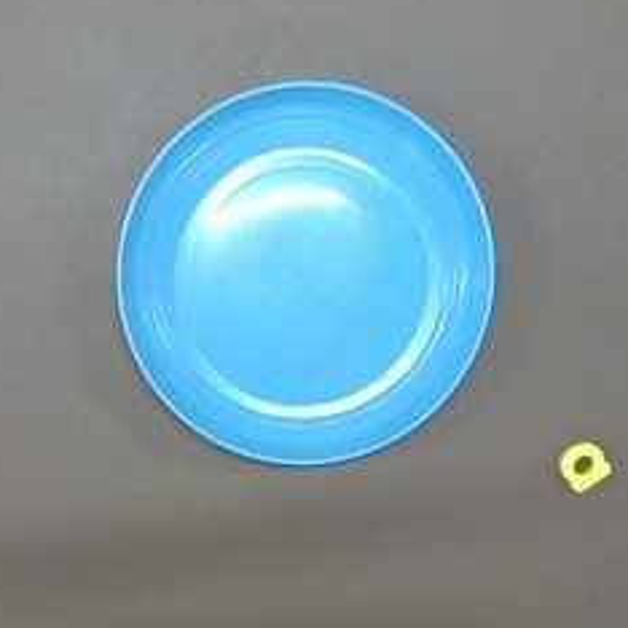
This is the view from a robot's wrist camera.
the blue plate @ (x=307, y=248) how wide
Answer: 19.5 cm
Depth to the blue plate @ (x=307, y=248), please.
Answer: 55.5 cm
